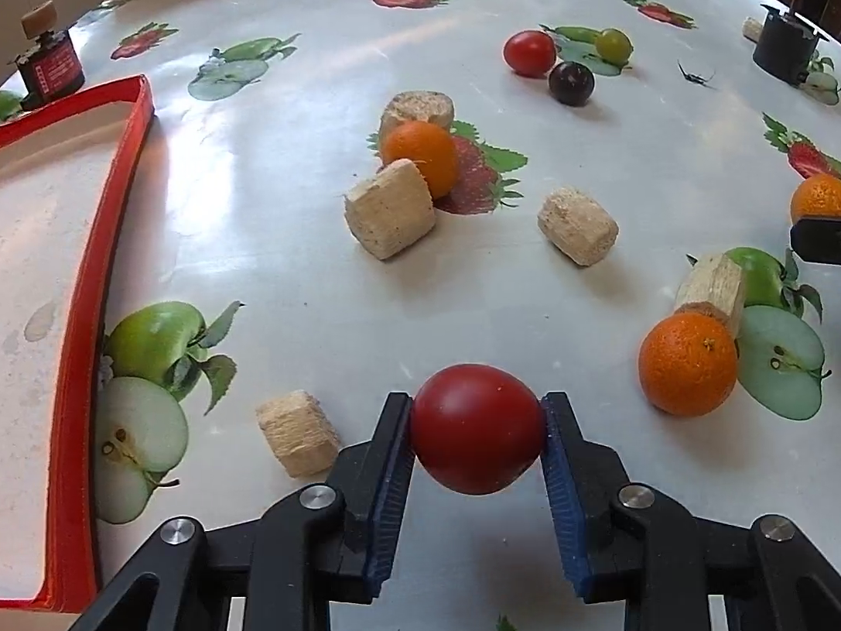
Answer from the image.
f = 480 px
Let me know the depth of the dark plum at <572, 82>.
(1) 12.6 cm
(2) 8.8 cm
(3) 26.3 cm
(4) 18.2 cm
3

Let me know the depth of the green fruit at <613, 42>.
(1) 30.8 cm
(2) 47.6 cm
1

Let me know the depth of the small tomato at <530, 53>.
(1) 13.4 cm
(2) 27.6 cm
2

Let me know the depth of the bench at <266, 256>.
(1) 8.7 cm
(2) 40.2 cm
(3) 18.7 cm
3

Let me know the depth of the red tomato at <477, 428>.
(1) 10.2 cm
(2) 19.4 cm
1

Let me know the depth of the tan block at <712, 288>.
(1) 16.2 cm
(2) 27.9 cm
1

